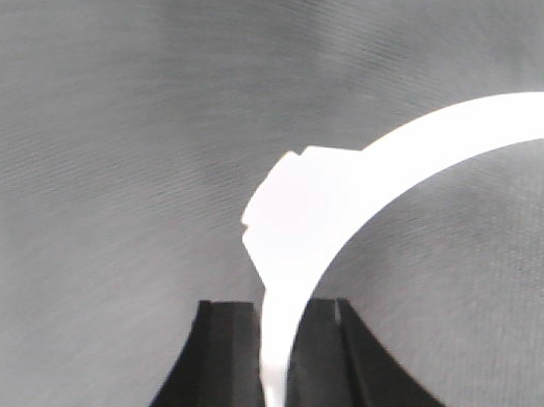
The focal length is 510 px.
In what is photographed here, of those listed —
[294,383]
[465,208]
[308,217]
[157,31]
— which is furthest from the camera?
[465,208]

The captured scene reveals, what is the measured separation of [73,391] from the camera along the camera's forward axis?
0.580 feet

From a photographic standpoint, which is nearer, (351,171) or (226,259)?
(351,171)

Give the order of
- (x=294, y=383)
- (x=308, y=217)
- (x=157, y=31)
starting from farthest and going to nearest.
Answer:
(x=157, y=31) > (x=308, y=217) > (x=294, y=383)

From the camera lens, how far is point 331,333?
10.1 centimetres

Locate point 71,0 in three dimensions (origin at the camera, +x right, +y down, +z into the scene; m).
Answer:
(-0.057, -0.058, 0.148)

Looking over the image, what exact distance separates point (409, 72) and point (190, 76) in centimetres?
6.3

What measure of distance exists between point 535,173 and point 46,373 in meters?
0.173

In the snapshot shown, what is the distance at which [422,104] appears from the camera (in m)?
0.150

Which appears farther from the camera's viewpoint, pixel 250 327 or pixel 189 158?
pixel 189 158

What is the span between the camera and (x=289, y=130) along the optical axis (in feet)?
0.504

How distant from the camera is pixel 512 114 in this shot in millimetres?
151

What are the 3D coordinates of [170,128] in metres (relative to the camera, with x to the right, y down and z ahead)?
(-0.031, -0.023, 0.155)

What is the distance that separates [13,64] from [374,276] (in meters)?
0.130

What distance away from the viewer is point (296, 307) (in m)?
0.104

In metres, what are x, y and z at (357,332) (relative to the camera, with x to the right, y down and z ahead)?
(0.016, 0.025, 0.099)

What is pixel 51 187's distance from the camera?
0.530ft

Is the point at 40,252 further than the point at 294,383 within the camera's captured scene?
Yes

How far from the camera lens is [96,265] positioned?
167 millimetres

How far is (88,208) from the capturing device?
16.3cm

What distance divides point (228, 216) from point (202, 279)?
0.023 meters

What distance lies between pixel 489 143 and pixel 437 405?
0.089 meters

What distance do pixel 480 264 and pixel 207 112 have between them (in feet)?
0.337
